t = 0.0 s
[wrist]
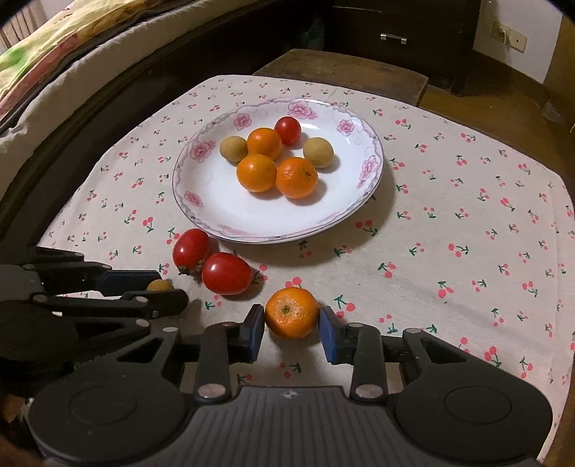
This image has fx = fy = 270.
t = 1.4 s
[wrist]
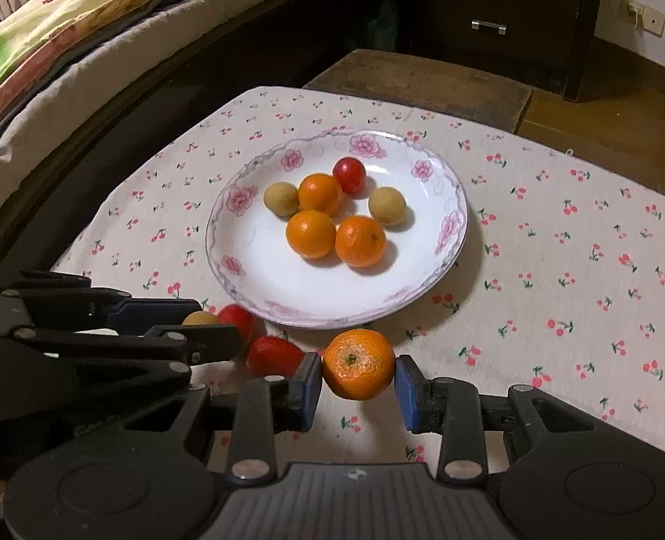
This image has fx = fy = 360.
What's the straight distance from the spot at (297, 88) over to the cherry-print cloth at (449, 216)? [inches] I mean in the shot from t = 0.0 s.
approx. 10.4 inches
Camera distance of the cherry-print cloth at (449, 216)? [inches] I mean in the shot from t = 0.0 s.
approx. 8.0 inches
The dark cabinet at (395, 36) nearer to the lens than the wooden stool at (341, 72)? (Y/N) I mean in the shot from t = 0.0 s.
N
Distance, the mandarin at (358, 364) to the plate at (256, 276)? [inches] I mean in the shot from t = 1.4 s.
approx. 5.3 inches
